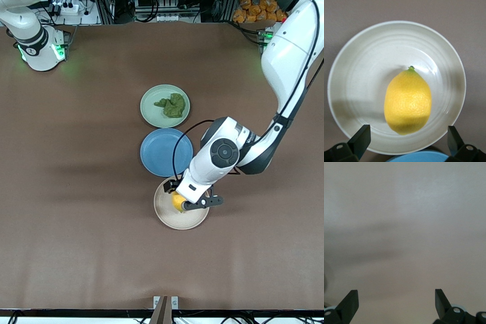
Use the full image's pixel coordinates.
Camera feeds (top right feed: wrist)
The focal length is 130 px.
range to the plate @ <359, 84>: 188 millimetres
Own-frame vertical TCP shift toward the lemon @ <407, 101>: up
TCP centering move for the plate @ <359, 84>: 74 millimetres to the left / 57 millimetres up
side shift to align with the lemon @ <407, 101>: 1 millimetre to the left
